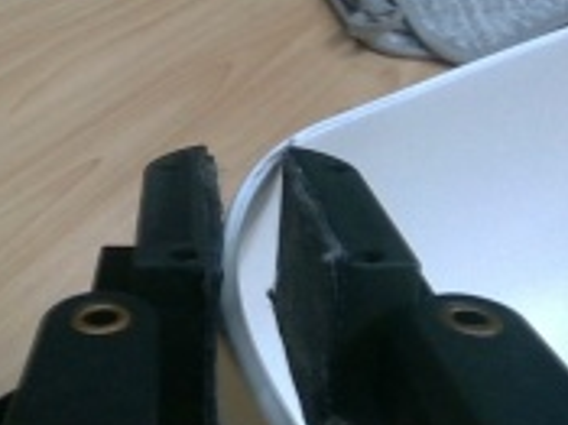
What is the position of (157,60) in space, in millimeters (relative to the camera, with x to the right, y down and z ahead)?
(-65, -77, 349)

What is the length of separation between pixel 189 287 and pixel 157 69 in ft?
0.93

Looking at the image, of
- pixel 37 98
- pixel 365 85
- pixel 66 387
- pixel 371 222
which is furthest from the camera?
pixel 365 85

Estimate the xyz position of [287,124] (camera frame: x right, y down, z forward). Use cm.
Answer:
(0.0, -4.2, 33.9)

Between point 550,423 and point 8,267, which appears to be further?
point 8,267

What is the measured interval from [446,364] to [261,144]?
264 millimetres

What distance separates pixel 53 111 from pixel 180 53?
0.258ft

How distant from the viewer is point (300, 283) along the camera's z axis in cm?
9.3

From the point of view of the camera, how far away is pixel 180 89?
338 mm

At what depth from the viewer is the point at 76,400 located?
0.06 m

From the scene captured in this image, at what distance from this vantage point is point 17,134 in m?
0.29

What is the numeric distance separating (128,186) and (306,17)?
0.561 ft

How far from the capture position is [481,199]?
20.7cm

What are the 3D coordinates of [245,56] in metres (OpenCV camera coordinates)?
(-0.021, -0.082, 0.367)

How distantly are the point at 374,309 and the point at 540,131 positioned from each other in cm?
13.8

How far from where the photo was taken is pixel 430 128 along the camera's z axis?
0.576 ft

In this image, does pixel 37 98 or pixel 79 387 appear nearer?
pixel 79 387

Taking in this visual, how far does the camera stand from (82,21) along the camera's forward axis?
35.6 cm

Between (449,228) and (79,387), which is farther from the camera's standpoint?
(449,228)

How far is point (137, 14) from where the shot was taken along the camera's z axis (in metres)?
0.37

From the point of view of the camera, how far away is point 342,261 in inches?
3.13

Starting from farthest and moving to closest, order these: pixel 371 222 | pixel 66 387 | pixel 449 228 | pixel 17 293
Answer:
1. pixel 17 293
2. pixel 449 228
3. pixel 371 222
4. pixel 66 387

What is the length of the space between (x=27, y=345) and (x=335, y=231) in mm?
180
